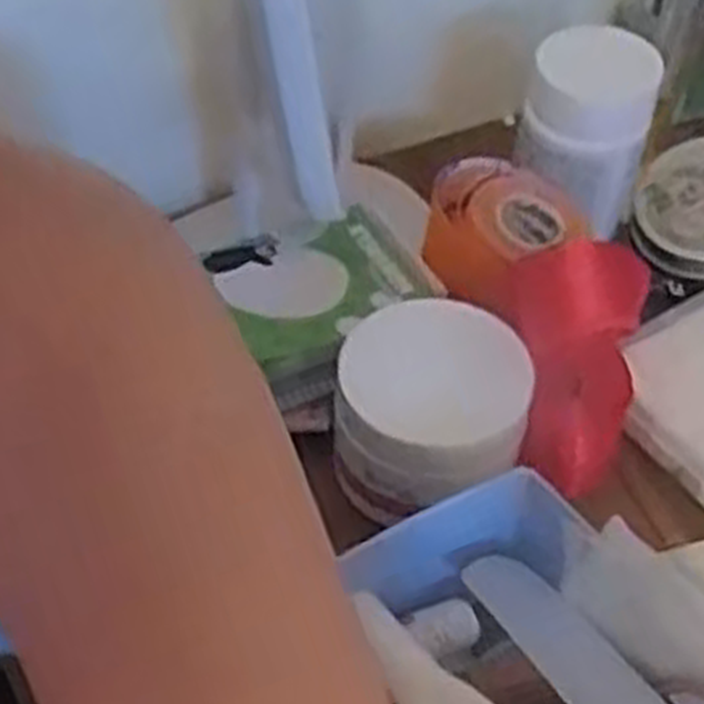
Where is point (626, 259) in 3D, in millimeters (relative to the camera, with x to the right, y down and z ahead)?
(103, -33, 448)

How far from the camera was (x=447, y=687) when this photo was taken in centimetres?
33.6

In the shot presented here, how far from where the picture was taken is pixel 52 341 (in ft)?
0.748

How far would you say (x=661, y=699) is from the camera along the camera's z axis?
33.8 centimetres

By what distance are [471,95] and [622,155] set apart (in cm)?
12.4

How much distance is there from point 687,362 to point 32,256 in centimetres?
31.7

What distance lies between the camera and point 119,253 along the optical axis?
0.761 feet

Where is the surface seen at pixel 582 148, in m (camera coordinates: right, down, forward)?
(0.094, -0.081, 0.490)

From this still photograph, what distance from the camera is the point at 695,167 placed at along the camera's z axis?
53.5 cm

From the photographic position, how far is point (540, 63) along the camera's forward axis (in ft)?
1.591

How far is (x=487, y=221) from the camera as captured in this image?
494 millimetres

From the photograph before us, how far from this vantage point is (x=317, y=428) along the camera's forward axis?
0.463 metres

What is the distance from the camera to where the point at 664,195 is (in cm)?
53.1

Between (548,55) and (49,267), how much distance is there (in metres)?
0.308

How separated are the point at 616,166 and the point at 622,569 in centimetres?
21.4

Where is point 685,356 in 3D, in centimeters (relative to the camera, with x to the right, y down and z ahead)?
(13.6, 0.4, 47.9)
